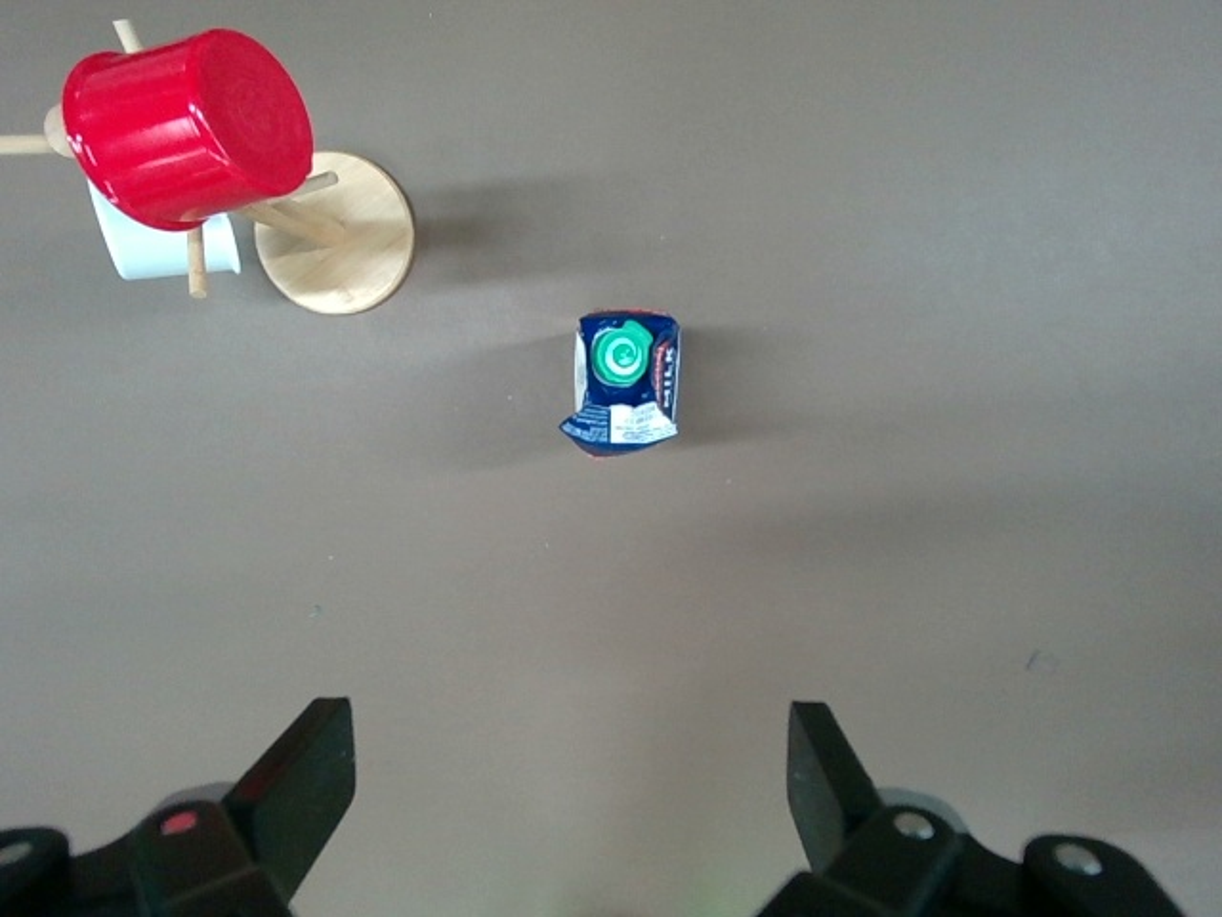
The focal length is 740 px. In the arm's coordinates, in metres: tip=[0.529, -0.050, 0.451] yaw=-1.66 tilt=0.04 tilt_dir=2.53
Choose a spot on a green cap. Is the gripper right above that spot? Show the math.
Green cap: pixel (621, 348)
Where the gripper would land: (615, 476)
Offset right in the image ≈ 0.010 m
Offset up in the image ≈ 0.096 m
Image right, in the arm's axes = (cos(yaw), sin(yaw)) = (cos(-1.66), sin(-1.66)) = (-0.089, -0.996)
Image up, in the arm's axes = (-sin(yaw), cos(yaw)) = (0.996, -0.089)
Move = offset right · image right + offset up · image up = 0.010 · (-0.089, -0.996) + 0.096 · (0.996, -0.089) = (0.095, -0.019) m
New position = tip + move = (0.529, -0.050) + (0.095, -0.019) = (0.624, -0.069) m
Distance to move = √(0.095² + (-0.019)²) = 0.097 m
Lined up (within 0.02 m)? 0.097 ≥ 0.02, so no
